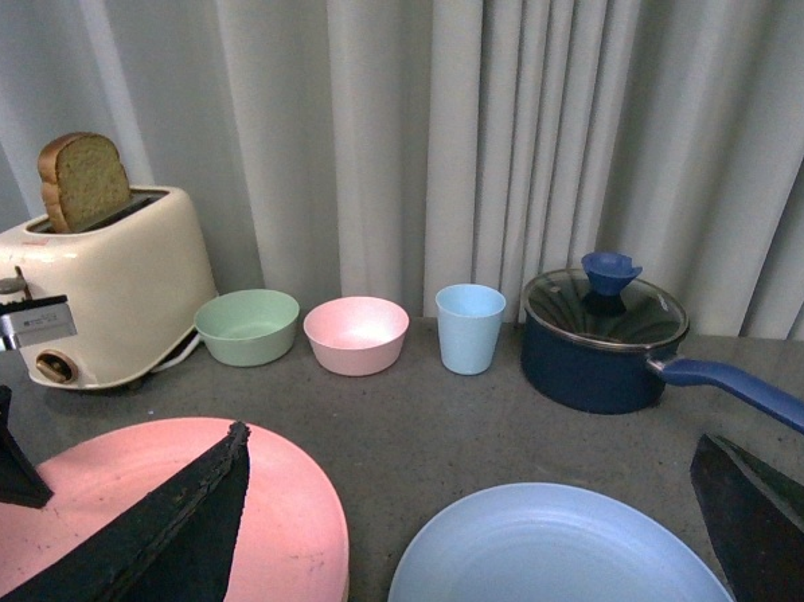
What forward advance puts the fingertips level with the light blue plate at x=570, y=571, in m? ~0.17 m
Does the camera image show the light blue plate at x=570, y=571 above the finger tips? no
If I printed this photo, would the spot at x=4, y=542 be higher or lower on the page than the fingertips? lower
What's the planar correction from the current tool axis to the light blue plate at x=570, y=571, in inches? right by 4 in and down by 11 in
